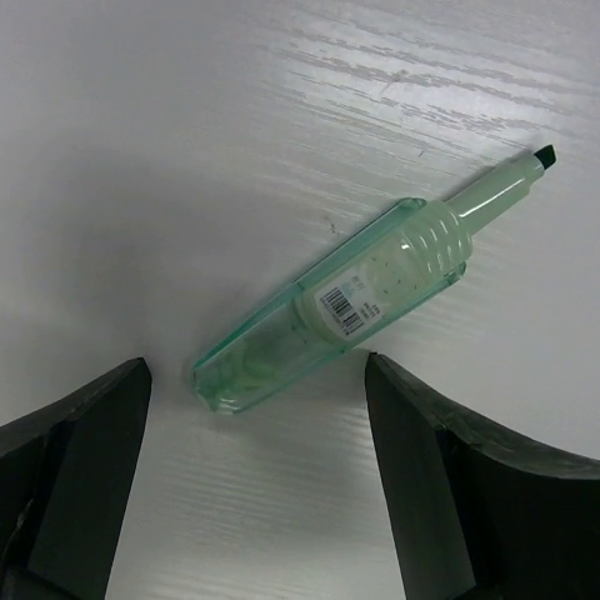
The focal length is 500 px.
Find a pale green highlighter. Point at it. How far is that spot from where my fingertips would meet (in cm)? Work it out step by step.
Where the fingertips would meet: pixel (256, 367), depth ≈ 14.9 cm
Pale green highlighter: pixel (359, 300), depth ≈ 13.4 cm
Forward = object depth - fingertip depth = 13.4 - 14.9 = -1.5 cm
Right of the fingertips ≈ 2.8 cm
Down from the fingertips ≈ -2.0 cm
Distance = √(forward² + right² + down²) = √((-1.5)² + 2.8² + (-2.0)²) = 3.8 cm
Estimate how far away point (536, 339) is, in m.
0.151
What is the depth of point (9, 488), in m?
0.072
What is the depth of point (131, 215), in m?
0.139
